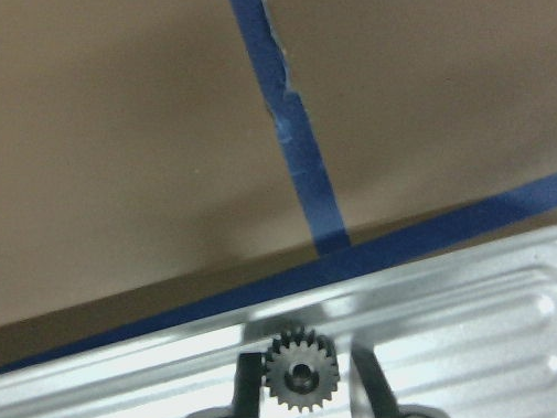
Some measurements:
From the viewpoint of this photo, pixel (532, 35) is 14 cm away.
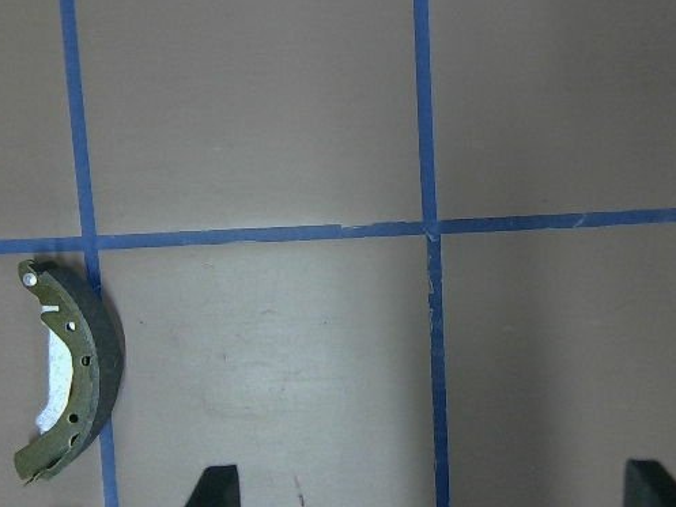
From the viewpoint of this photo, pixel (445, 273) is 44 cm away.
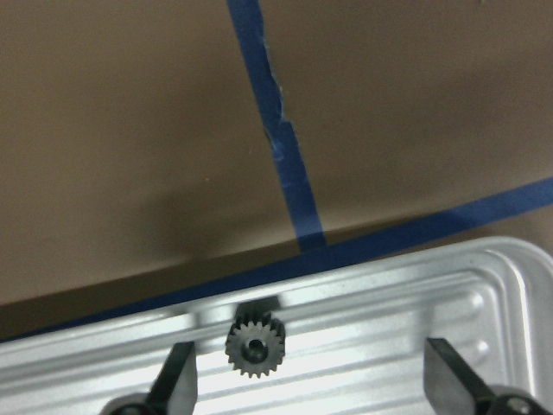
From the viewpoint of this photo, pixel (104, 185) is 14 cm away.
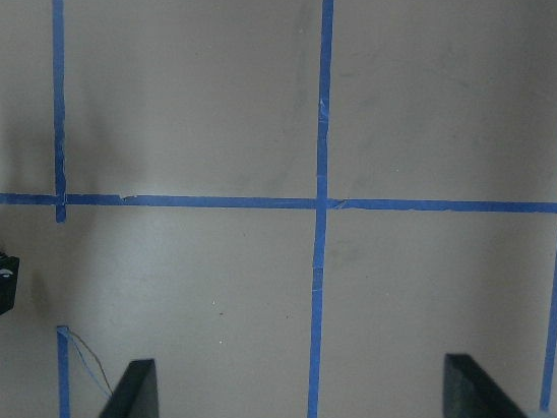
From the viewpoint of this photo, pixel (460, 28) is 44 cm away.
